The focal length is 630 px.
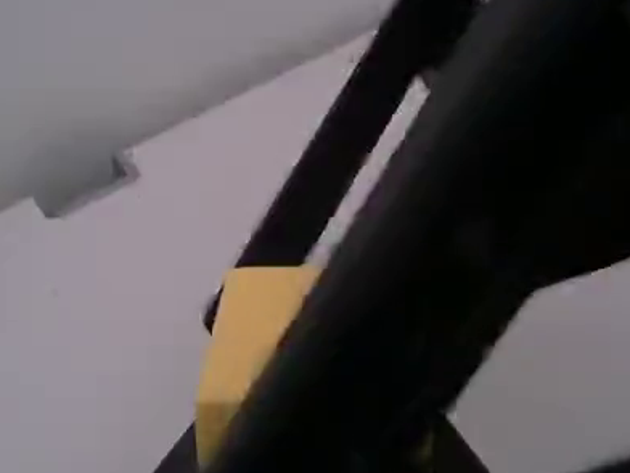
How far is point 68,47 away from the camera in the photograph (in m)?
0.390

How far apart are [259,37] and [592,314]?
312mm

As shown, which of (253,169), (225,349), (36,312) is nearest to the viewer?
(225,349)

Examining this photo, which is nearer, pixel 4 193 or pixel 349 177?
pixel 349 177

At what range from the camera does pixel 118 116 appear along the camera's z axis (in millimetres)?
442

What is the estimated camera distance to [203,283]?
1.170ft

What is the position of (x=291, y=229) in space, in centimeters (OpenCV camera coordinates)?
(-0.4, -0.1, 11.0)

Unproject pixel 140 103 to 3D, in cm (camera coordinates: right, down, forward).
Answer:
(-12.6, -9.6, 44.8)

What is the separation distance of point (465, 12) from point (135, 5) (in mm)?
343

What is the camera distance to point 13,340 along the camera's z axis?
33.4cm

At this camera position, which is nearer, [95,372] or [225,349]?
[225,349]

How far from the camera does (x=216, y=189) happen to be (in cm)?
40.9

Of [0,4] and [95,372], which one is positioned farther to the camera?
[0,4]

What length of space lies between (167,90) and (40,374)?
0.225m

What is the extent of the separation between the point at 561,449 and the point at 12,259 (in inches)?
12.38

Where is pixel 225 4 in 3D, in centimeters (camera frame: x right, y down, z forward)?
(-6.5, -16.9, 44.6)

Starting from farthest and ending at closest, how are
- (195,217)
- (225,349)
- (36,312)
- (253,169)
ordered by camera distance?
1. (253,169)
2. (195,217)
3. (36,312)
4. (225,349)

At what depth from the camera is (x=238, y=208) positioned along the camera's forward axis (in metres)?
0.397

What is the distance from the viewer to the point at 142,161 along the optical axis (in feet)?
1.407

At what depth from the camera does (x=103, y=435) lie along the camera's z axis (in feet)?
0.979

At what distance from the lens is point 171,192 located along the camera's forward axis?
1.337ft

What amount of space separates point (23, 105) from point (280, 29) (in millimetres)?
203

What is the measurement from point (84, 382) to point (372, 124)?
0.259 meters
